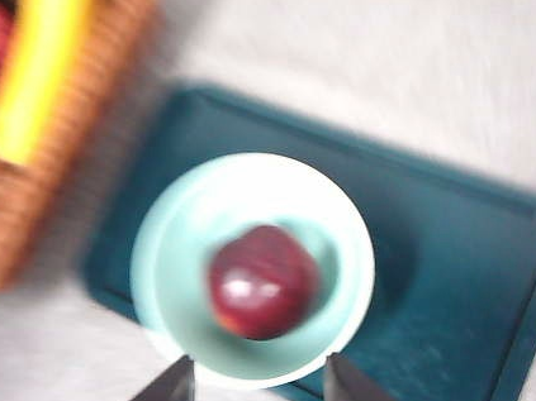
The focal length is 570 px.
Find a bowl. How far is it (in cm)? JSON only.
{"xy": [174, 229], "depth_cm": 31.7}
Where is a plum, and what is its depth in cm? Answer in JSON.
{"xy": [262, 282], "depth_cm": 28.5}
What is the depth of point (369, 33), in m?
0.38
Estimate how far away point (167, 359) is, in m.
0.35
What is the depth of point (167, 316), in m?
0.30
